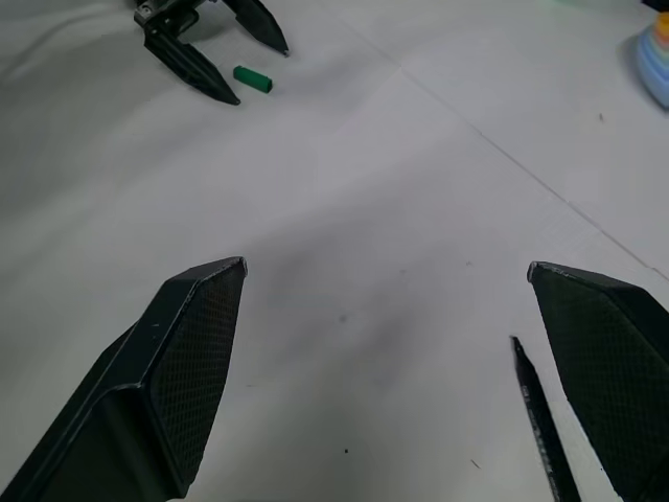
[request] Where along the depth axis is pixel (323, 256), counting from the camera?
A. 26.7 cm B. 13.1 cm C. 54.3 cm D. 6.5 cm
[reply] A. 26.7 cm
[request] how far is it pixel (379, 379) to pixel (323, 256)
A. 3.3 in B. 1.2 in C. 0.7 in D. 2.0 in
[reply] A. 3.3 in
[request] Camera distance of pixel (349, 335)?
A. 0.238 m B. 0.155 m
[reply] A. 0.238 m
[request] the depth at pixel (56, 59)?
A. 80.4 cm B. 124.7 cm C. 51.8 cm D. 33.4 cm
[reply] D. 33.4 cm
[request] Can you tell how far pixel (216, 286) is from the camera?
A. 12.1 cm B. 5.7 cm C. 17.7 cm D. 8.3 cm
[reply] D. 8.3 cm
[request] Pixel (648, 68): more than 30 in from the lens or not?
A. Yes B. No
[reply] B. No
